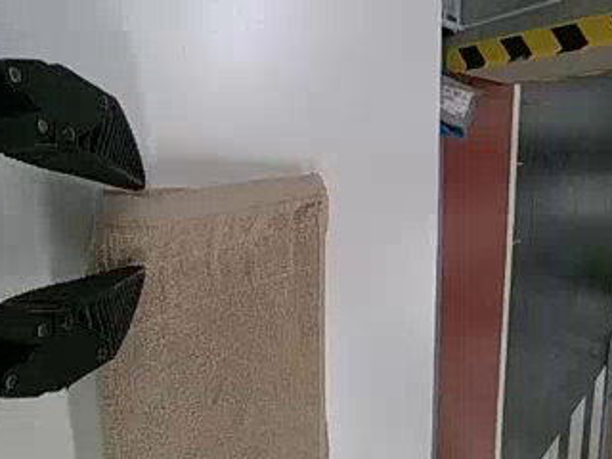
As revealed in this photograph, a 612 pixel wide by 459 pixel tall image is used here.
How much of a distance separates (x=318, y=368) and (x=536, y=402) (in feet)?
12.954

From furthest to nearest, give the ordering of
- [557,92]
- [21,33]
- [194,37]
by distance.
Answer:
[557,92] → [194,37] → [21,33]

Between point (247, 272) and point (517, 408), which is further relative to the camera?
point (517, 408)

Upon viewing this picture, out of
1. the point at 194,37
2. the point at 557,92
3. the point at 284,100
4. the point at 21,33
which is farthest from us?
the point at 557,92

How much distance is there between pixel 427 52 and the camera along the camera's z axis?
1.283ft

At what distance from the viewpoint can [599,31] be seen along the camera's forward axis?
1.536 m

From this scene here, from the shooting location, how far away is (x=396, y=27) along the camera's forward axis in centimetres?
36.0

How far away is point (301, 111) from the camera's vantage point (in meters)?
0.301

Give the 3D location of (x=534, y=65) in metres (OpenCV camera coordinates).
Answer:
(1.077, -0.774, 1.989)

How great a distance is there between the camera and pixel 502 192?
8.603 feet

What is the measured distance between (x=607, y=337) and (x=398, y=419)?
241.53 inches

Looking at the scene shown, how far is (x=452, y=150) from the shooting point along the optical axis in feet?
6.948

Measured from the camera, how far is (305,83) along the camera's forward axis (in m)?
0.301

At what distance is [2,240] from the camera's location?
0.633 feet

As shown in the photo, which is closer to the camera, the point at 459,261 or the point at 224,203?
the point at 224,203

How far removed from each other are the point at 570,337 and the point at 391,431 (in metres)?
4.502

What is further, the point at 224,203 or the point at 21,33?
the point at 224,203

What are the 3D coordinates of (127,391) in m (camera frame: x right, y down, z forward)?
(-0.104, 0.094, 0.235)

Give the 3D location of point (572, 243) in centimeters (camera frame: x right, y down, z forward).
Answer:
(240.2, 13.0, 382.5)

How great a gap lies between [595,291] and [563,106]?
2395 mm

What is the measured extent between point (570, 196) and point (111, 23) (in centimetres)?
419.1

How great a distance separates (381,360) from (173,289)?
9.02 inches

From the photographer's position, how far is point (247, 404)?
293 millimetres
